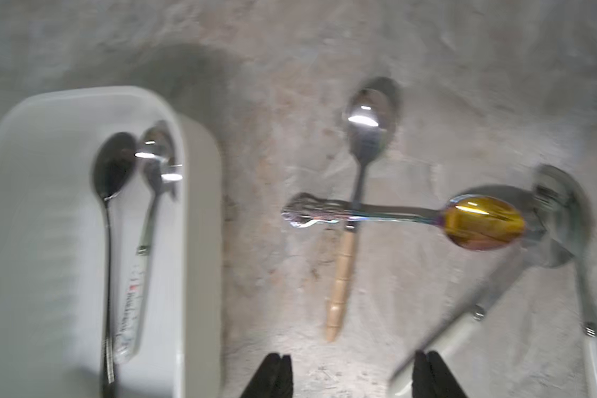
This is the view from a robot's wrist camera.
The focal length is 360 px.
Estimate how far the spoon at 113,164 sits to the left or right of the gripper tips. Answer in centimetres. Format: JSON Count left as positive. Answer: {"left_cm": 18.9}
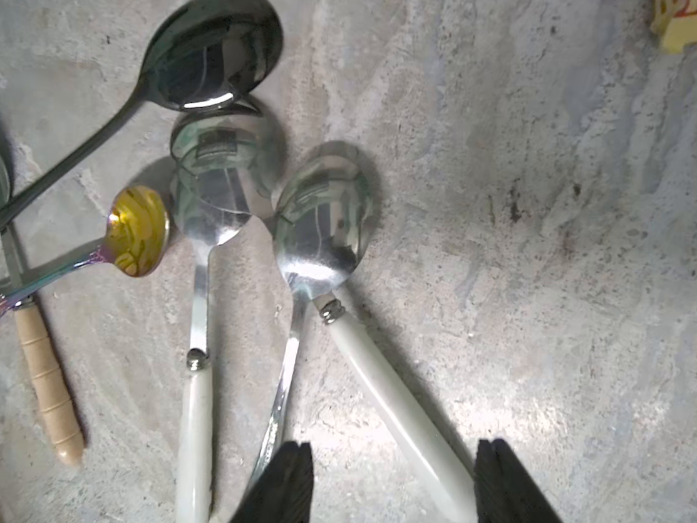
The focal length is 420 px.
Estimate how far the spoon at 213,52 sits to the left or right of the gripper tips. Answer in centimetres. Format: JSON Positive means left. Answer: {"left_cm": 6.3}
